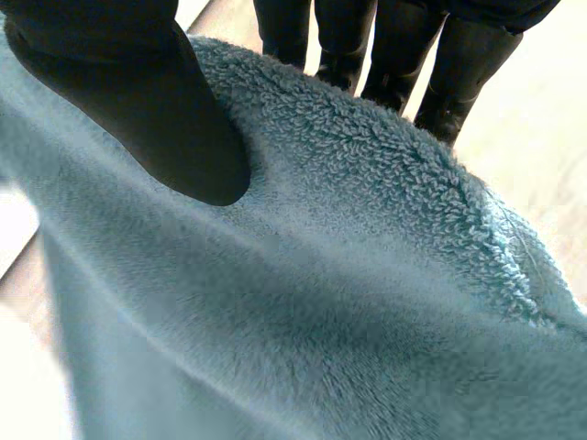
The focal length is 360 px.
From the look of it, point x=243, y=30 is 852 mm from the camera.
The z-distance from the camera to point x=574, y=118 is 568 mm.
Point x=577, y=288 lies at roughly 486 mm from the camera.
Measured from the camera, point x=574, y=122 is 566 mm away.
